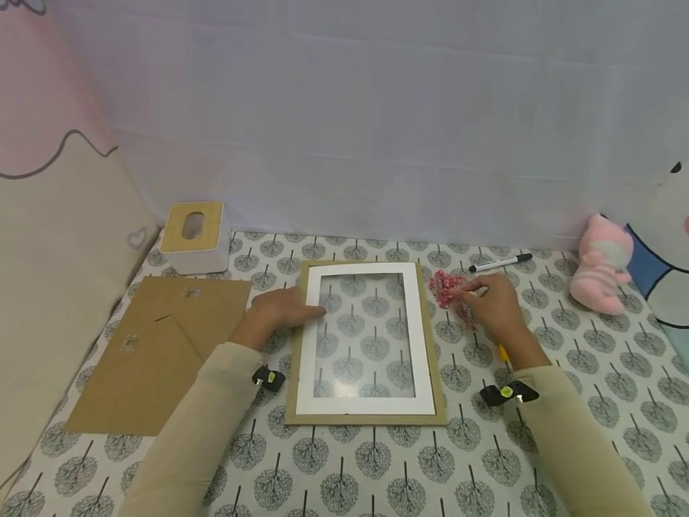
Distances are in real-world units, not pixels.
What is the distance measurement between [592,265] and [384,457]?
0.494 meters

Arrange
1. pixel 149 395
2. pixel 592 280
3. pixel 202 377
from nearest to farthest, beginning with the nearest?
1. pixel 202 377
2. pixel 149 395
3. pixel 592 280

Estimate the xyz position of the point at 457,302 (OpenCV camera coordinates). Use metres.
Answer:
(0.214, 0.092, 0.642)

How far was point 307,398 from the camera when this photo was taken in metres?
0.522

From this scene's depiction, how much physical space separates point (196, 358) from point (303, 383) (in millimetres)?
184

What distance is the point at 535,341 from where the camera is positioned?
48.8 cm

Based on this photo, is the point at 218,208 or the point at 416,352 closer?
the point at 416,352

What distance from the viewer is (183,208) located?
644mm

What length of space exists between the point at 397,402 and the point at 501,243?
0.427 m

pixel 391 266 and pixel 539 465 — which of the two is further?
pixel 391 266

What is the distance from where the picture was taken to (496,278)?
556mm

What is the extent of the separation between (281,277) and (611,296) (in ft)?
1.976

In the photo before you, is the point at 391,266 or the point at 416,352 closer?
the point at 416,352

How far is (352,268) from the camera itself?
2.216 ft

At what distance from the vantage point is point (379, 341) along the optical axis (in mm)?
594

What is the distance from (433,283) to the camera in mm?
663

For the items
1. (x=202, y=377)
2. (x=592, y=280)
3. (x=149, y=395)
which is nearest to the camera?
(x=202, y=377)

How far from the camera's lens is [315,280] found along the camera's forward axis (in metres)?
0.654

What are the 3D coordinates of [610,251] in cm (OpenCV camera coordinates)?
(48.6, -1.4, 61.8)

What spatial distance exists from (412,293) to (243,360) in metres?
0.316

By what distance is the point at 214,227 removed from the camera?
0.643 metres

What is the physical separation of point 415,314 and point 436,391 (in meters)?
0.141

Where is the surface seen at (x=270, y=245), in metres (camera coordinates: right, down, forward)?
(-0.156, -0.029, 0.721)
